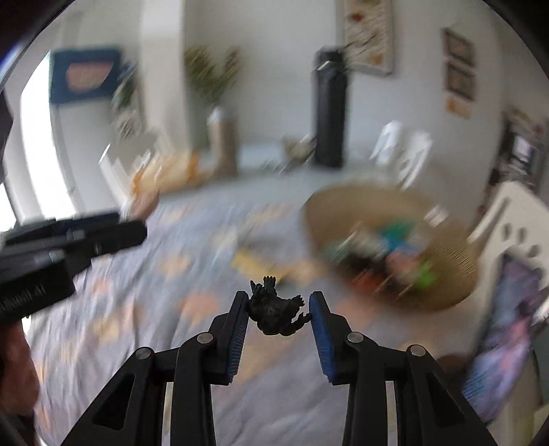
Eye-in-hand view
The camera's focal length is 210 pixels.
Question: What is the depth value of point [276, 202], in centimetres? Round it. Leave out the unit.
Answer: 44

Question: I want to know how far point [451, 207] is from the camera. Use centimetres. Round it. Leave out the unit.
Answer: 109

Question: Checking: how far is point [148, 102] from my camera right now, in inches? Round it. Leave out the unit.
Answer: 27

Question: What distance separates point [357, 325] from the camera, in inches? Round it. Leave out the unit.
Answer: 8

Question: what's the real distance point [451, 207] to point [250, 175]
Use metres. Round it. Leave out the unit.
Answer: 1.39

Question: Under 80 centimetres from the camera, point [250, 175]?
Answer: Yes

